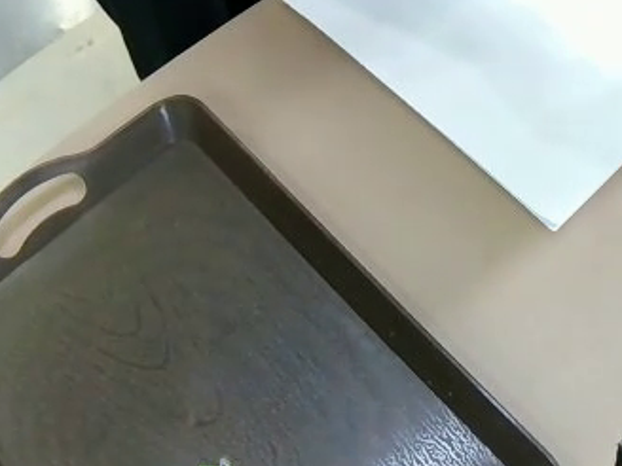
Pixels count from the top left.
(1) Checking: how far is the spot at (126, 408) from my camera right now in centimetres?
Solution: 42.4 cm
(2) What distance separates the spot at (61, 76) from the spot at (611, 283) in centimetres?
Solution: 150.7 cm
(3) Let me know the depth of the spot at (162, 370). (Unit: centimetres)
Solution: 43.3 cm
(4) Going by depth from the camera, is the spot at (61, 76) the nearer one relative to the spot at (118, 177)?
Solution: no
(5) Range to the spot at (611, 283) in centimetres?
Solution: 44.2 cm
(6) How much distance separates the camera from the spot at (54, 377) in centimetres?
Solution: 43.5 cm
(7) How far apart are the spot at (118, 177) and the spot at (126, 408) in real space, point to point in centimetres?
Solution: 16.8 cm
